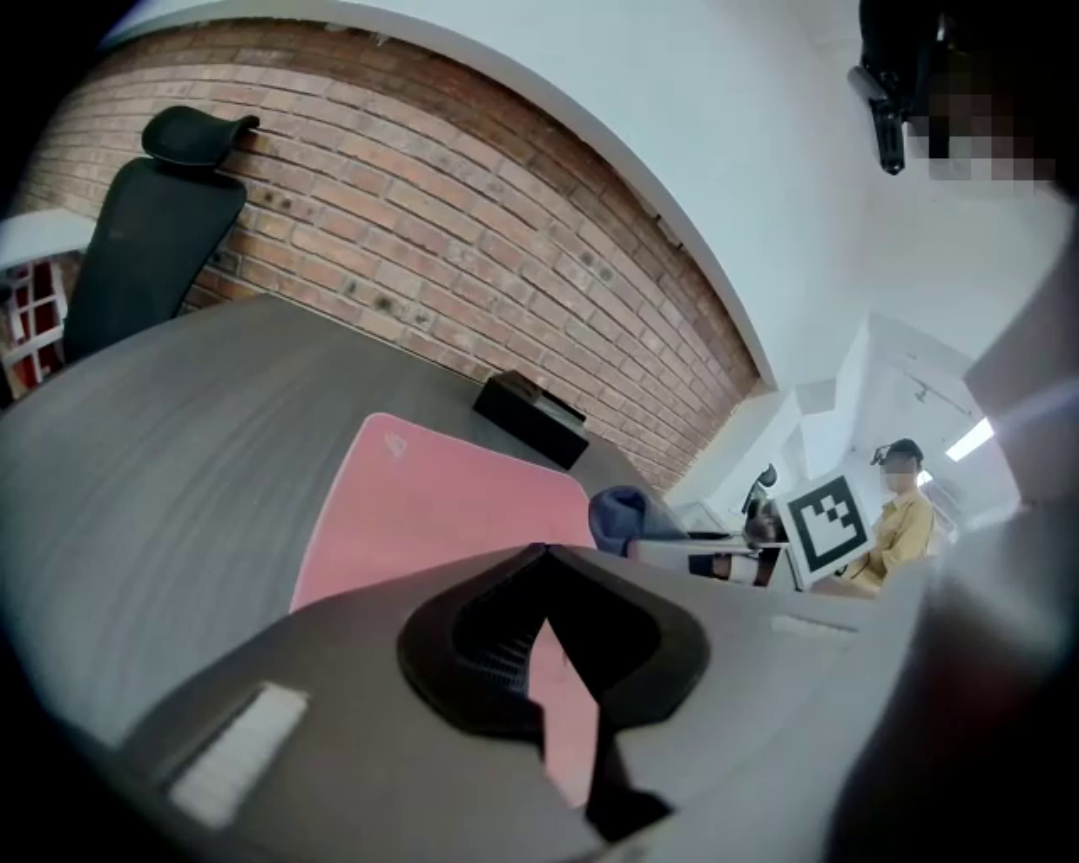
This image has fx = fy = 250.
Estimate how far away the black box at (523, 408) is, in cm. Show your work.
Actual size: about 24.6 cm
Edges: (486, 384), (584, 448)
Apparent size = sqrt((584 - 486)^2 + (448 - 384)^2) = 117 px
Depth = focal length * actual size / apparent size = 250 * 24.6 / 117 = 52.6 cm
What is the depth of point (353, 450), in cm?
25.4
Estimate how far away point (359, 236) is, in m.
0.416
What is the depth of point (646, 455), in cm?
109.7
